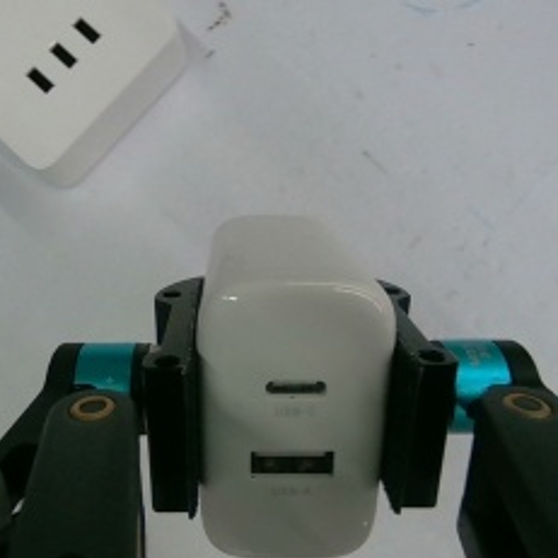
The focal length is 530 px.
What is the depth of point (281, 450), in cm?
8.6
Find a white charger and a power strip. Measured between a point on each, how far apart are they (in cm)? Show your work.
White charger: pixel (295, 317), depth ~ 7.9 cm
Power strip: pixel (56, 66), depth ~ 21.4 cm
Offset in the image plane ~ 12.3 cm
Depth offset = 21.4 - 7.9 = 13.5 cm
Total distance = sqrt(offset in the image plane**2 + depth offset**2) = sqrt(12.3**2 + 13.5**2) = 18.3 cm
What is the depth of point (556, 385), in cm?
22.3
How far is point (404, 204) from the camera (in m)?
0.231
